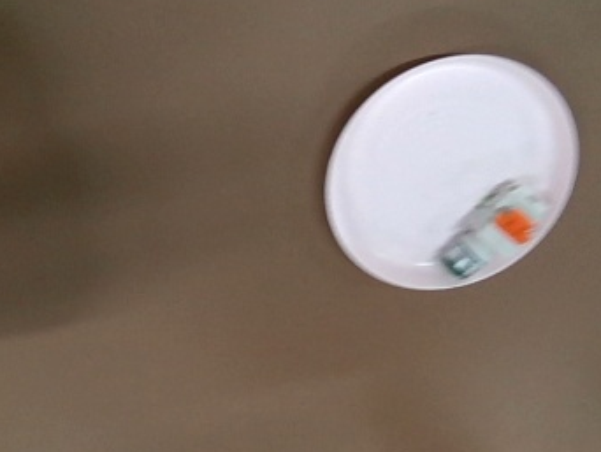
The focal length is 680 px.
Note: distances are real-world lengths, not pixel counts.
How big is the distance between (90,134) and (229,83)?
4.03 inches

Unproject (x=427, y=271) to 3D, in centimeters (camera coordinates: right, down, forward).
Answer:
(10.0, 3.6, 54.3)

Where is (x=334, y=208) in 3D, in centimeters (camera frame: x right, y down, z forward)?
(2.5, -1.3, 49.9)

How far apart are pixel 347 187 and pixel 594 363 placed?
0.308m

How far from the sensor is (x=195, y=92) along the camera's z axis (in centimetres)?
46.3

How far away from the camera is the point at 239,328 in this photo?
1.826 ft

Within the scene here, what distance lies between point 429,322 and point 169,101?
11.24 inches

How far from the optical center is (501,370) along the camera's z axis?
617 millimetres

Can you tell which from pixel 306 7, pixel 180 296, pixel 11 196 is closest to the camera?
pixel 306 7

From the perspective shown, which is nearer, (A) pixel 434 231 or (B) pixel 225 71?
(B) pixel 225 71

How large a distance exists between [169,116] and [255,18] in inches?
3.49

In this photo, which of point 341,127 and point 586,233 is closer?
point 341,127

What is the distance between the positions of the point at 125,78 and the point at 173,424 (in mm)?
310

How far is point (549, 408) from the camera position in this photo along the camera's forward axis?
2.124ft

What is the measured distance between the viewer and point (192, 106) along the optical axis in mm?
467

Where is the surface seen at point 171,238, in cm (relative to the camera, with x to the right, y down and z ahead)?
(-9.8, 0.9, 51.1)

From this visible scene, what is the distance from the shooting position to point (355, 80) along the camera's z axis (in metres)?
0.475

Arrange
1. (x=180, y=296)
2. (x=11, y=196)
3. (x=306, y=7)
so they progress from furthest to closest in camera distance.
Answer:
1. (x=180, y=296)
2. (x=11, y=196)
3. (x=306, y=7)

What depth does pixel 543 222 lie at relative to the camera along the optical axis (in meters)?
0.530

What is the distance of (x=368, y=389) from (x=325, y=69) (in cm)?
29.1

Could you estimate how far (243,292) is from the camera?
542 millimetres

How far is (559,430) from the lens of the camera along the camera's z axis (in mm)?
663
